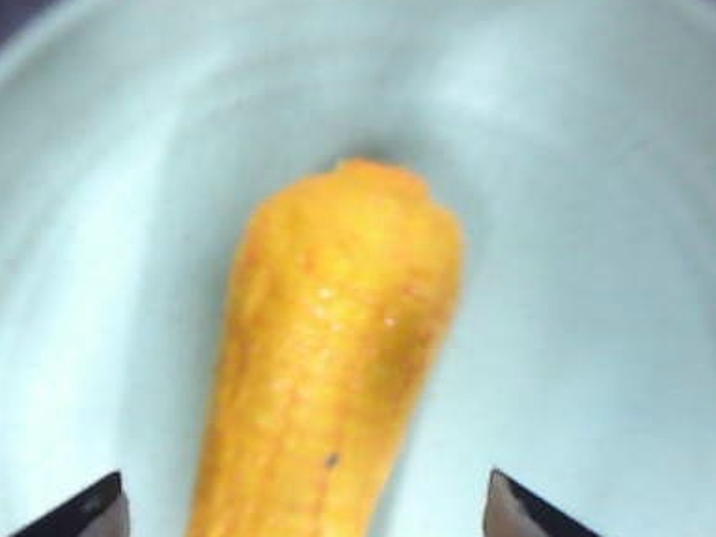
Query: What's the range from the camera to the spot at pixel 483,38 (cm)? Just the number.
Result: 16.5
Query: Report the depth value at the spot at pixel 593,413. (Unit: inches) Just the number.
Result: 7.0
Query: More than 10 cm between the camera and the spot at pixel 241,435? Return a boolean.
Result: true
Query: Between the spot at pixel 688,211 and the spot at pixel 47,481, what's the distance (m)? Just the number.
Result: 0.141
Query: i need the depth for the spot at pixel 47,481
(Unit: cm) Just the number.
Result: 16.8
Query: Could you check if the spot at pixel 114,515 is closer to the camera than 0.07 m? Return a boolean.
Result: false
